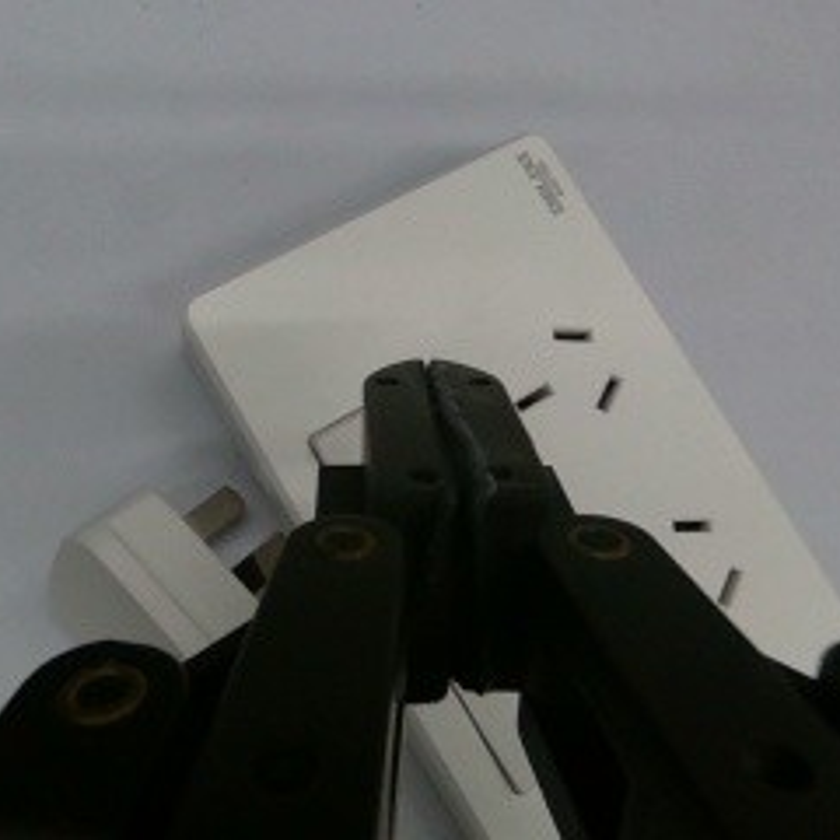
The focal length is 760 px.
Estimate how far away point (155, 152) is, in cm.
17.1
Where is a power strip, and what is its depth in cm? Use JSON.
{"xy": [481, 278], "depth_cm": 15.1}
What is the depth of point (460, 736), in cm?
13.4
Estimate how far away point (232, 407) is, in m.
0.139
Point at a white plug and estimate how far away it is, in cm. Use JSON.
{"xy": [145, 589], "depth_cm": 11.9}
